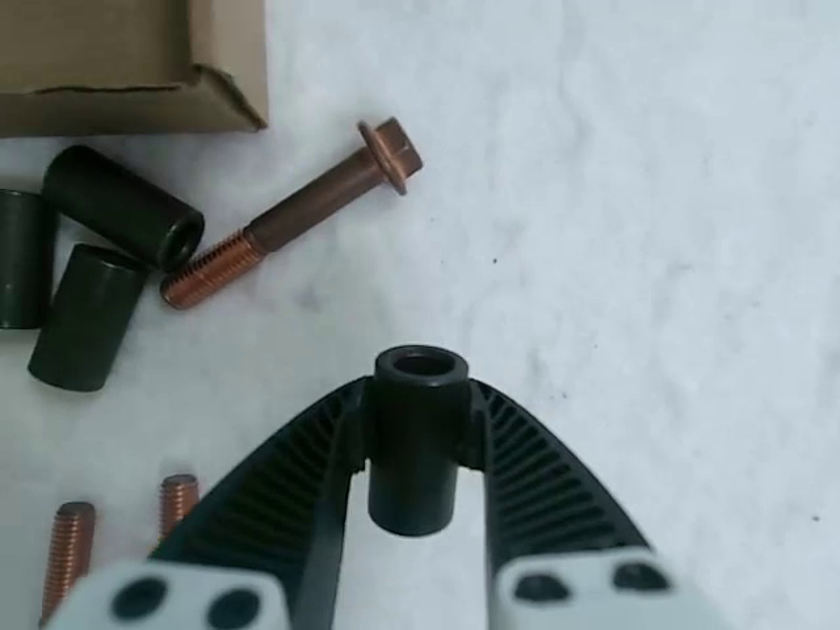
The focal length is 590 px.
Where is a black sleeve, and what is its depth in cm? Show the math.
Location: (418, 453)
Opposite edges: (426, 345), (426, 536)
Size in pixels = 536 - 345 = 191 px
Physical size: about 4.1 cm
Distance = focal length * physical size / size in pixels = 590 * 4.1 / 191 = 12.7 cm
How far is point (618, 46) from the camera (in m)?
0.155
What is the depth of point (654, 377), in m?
0.157
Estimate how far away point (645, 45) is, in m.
0.155
